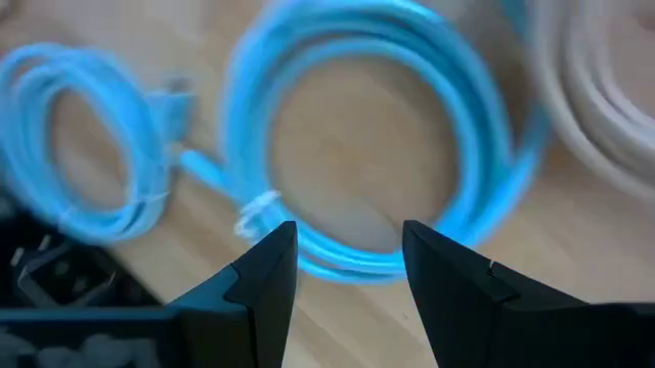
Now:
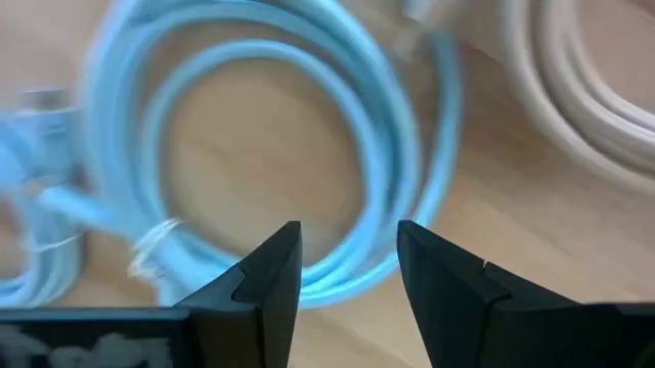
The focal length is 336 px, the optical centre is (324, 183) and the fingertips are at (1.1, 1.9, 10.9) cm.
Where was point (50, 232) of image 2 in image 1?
[148, 184]
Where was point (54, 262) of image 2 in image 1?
[145, 208]
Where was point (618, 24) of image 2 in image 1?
out of view
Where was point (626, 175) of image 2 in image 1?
[629, 181]
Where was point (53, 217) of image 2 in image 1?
[160, 173]
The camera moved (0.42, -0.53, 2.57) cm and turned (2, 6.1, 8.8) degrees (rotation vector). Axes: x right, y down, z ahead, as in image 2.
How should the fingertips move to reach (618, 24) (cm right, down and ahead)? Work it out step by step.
Match in image 1: out of view, so can't triangulate
Depth ≈ 10.2 cm
Right of the camera = (x - centre x) · depth / focal length = (618 - 324) · 10.2 / 336 = 8.9 cm
Down from the camera = (y - centre y) · depth / focal length = (24 - 183) · 10.2 / 336 = -4.8 cm
From the fingertips = (right, down, depth) - fingertips = (8.9, -4.8, 10.2) - (1.1, 1.9, 10.9) = (7.8, -6.7, -0.7) cm
Between the fingers? no
